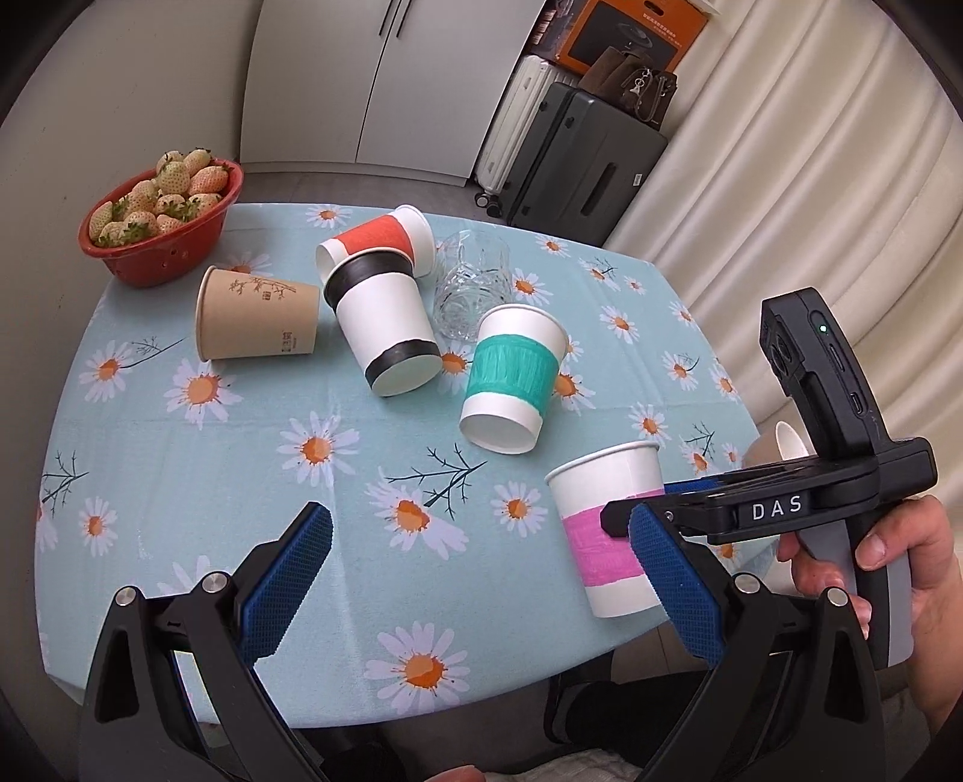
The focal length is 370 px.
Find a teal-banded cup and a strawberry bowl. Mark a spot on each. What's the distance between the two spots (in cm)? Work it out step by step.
Teal-banded cup: at (519, 351), depth ≈ 25.0 cm
Strawberry bowl: at (182, 256), depth ≈ 22.9 cm
Offset in the image plane ≈ 30.7 cm
Depth offset = 25.0 - 22.9 = 2.1 cm
Total distance = √(offset in the image plane² + depth offset²) = √(30.7² + 2.1²) = 30.8 cm
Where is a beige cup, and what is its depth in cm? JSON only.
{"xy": [245, 316], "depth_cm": 20.2}
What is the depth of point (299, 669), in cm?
14.8
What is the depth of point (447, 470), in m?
0.253
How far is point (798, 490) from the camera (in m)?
0.098
